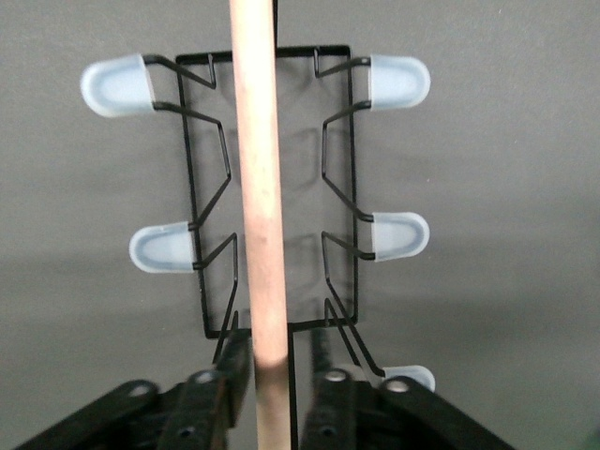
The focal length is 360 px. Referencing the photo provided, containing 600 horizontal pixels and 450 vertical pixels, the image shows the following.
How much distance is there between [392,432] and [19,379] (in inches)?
14.08

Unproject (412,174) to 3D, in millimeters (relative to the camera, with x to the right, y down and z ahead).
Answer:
(93, -46, 307)

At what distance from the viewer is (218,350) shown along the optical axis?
32.4cm

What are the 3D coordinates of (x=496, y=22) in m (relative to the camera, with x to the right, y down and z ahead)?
(0.154, -0.164, 0.287)

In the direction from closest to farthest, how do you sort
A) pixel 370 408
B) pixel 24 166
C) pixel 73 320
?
pixel 370 408
pixel 24 166
pixel 73 320

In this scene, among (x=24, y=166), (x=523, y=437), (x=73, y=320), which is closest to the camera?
(x=24, y=166)

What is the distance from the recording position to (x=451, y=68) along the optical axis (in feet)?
0.956

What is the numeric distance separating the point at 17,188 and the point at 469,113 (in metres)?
0.371

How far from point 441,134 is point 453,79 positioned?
44 mm

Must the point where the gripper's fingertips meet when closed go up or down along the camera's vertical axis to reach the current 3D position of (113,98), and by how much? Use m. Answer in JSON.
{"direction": "up", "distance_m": 0.111}

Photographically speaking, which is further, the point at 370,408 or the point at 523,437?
the point at 523,437

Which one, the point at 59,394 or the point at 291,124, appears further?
the point at 59,394

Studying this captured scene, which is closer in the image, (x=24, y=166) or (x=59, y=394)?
(x=24, y=166)

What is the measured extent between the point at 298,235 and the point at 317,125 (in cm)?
9.2

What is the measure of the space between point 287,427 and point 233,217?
0.608ft

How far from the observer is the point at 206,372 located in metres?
0.120

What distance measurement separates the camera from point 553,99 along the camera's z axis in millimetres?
303

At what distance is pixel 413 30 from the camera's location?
283mm

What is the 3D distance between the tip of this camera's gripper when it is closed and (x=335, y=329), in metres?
0.173

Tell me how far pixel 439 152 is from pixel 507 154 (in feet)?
0.201

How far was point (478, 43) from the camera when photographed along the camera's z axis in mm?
289

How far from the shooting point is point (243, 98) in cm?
12.1

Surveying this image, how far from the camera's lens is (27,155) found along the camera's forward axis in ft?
0.924

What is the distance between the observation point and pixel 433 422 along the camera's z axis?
94 millimetres

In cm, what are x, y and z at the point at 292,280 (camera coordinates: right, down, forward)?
(-0.9, 4.5, 31.8)

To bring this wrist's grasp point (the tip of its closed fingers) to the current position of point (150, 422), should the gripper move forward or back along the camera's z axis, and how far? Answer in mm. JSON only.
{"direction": "back", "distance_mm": 59}

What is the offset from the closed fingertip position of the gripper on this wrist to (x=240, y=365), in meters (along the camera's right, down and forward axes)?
(-0.014, -0.010, -0.025)
